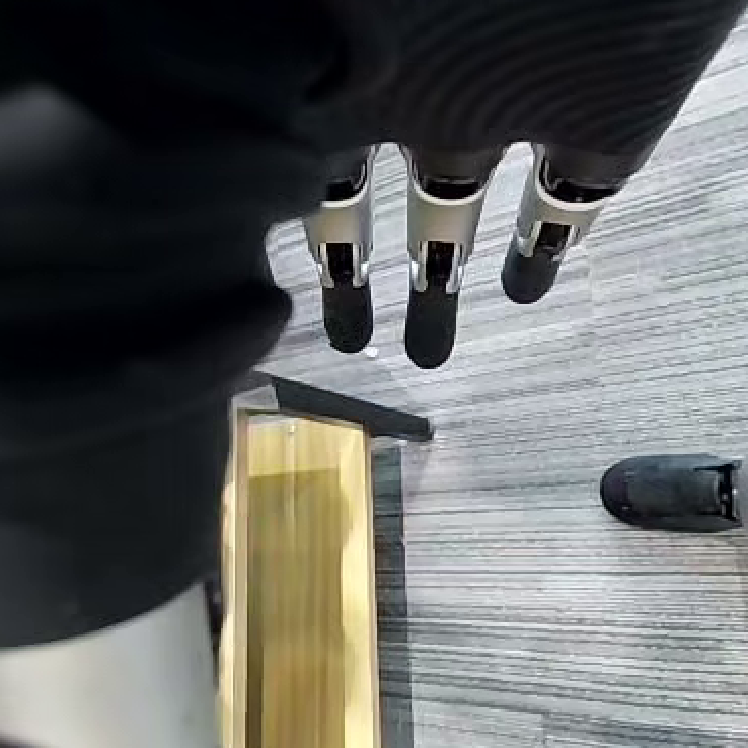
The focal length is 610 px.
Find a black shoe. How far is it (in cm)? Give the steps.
Pixel: (684, 491)
Opposite edges: (669, 455), (669, 530)
Span in the image = 530 − 455 = 75 px
Physical span ≈ 6.3 cm
Distance = focal length × physical span / span in the image = 610 × 6.3 / 75 = 51.2 cm
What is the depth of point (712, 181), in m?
0.56
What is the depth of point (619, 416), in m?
0.56
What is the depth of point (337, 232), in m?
0.12
